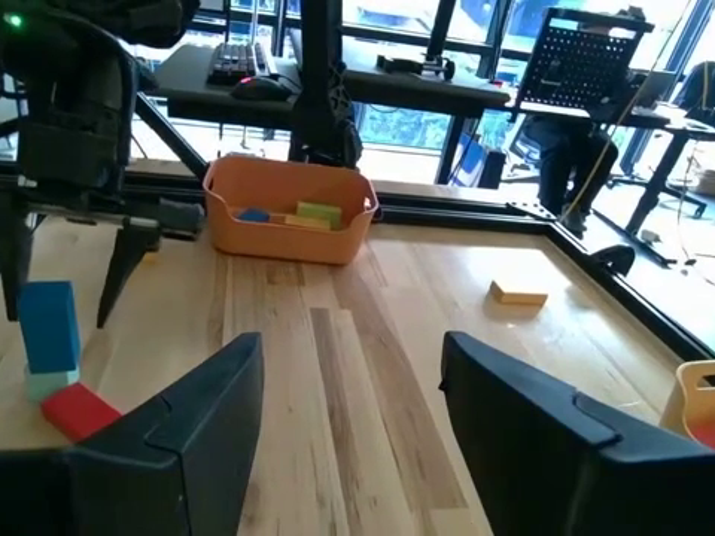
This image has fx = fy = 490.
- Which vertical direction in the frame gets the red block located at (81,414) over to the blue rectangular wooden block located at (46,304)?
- Up.
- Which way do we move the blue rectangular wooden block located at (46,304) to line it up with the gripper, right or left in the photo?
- Right.
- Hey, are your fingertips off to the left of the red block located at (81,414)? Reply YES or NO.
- NO.
